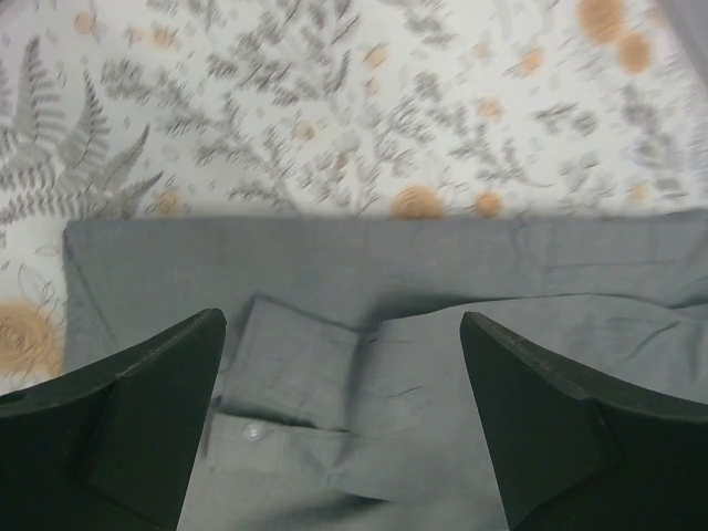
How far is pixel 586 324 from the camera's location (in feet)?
1.14

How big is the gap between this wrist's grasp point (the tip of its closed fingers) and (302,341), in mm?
153

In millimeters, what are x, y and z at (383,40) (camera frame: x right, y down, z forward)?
(25, -149, 280)

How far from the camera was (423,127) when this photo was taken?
29.4cm

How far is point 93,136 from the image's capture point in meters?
0.25

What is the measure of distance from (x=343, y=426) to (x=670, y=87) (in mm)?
361

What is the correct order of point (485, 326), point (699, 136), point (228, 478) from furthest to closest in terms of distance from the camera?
point (699, 136) > point (228, 478) > point (485, 326)

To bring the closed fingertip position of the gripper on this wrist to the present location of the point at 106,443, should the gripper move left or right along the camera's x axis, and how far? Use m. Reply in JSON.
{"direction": "left", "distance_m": 0.042}

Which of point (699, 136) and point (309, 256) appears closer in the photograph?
point (309, 256)

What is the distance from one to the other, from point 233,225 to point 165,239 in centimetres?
4.3

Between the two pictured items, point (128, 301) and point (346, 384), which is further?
point (346, 384)

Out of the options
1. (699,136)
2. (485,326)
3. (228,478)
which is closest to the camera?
(485,326)

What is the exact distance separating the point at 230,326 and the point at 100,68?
171 mm

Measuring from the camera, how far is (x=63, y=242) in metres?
0.26

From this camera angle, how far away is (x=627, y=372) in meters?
0.36

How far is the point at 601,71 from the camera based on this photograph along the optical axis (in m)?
0.32

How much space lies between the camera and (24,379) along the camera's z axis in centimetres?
26.1

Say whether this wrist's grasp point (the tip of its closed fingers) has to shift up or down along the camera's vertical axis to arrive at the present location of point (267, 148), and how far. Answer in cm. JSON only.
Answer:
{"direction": "up", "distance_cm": 9.4}

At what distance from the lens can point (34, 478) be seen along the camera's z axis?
0.06 meters

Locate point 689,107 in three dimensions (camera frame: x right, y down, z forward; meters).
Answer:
(0.274, -0.128, 0.341)

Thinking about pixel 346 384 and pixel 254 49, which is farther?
pixel 346 384

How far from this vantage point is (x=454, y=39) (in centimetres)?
29.1

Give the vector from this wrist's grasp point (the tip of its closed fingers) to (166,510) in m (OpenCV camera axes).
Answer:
(-0.042, 0.041, -0.045)

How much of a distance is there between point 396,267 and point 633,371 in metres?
0.24

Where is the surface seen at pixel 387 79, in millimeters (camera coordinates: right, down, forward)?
(28, -125, 284)

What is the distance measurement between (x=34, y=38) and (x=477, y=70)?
27.0cm

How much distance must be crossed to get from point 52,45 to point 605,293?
41.6 centimetres
